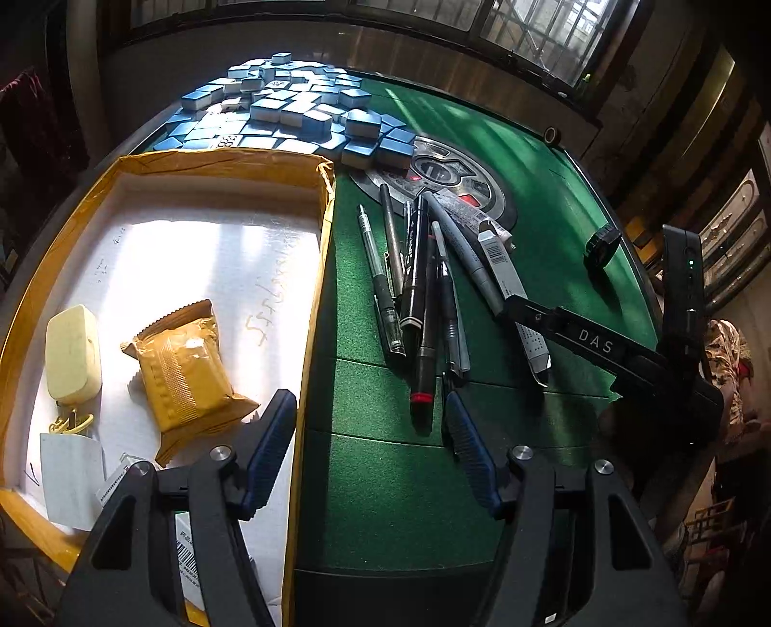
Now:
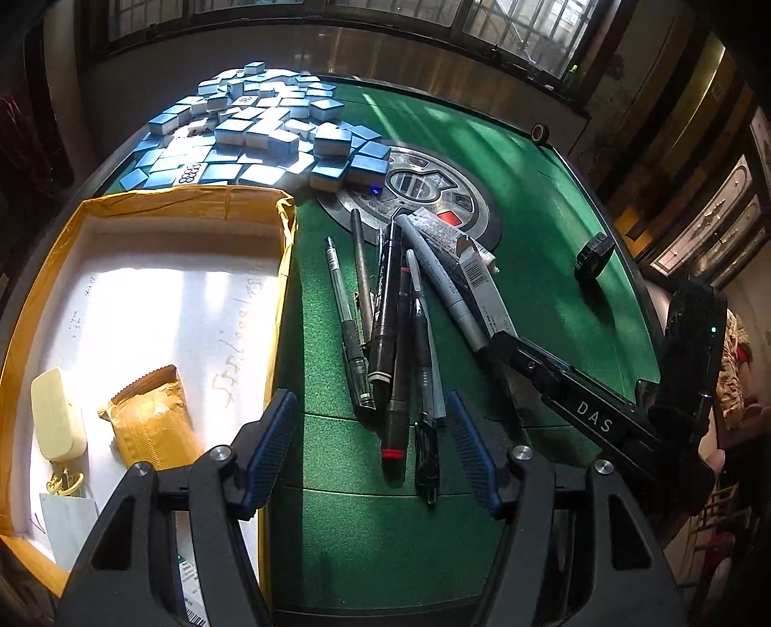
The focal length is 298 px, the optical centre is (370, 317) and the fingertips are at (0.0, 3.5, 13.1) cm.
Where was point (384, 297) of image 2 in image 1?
[415, 255]
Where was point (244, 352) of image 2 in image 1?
[280, 296]
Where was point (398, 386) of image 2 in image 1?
[428, 334]
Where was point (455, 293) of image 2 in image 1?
[476, 261]
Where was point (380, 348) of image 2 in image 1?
[412, 297]
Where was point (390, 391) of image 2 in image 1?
[420, 338]
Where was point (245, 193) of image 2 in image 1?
[286, 156]
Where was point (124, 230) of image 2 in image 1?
[158, 188]
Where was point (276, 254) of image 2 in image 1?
[314, 214]
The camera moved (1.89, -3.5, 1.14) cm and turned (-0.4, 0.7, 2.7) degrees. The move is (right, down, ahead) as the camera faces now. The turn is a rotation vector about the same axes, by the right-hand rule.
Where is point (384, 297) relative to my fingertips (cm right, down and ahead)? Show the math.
In image 1: (415, 255)
Lens distortion: small
Without the rotation = (415, 255) rotated by (0.4, -0.7, -2.7) degrees = (408, 251)
Parallax in y = 251 − 297 = -46 px
Pixels from centre = 251 − 317 = -66 px
Depth = (focal length × move down − pixels from centre × move ahead) / parallax = (298 × (-3.5) − (-66) × 1.14) / (-46) = (-1043 − (-75.24)) / (-46) = -967.76 / (-46) = 21.0 cm
Right of the camera = (x − centre x) × depth / focal length = (384 − 370) × 21.0 / 298 = 1.0 cm
Down from the camera = (y − centre y) × depth / focal length = (297 − 317) × 21.0 / 298 = -1.4 cm
Offset = (right, down, depth) − fingertips = (1.0, -1.4, 21.0) − (0.0, 3.5, 13.1) = (1.0, -4.9, 7.9) cm
Is that point where the fingertips would close? no
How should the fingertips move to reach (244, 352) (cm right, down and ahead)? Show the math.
In image 1: (280, 296)
Lens distortion: small
Without the rotation = (280, 296) rotated by (0.4, -0.7, -2.7) degrees = (275, 298)
Parallax in y = 298 − 352 = -54 px
Pixels from centre = 298 − 317 = -19 px
Depth = (focal length × move down − pixels from centre × move ahead) / parallax = (298 × (-3.5) − (-19) × 1.14) / (-54) = (-1043 − (-21.66)) / (-54) = -1021.34 / (-54) = 18.9 cm
Right of the camera ≈ -8.7 cm
Down from the camera ≈ 2.4 cm
Offset = (right, down, depth) − fingertips = (-8.7, 2.4, 18.9) − (0.0, 3.5, 13.1) = (-8.7, -1.1, 5.8) cm
Is that point where the fingertips would close? no
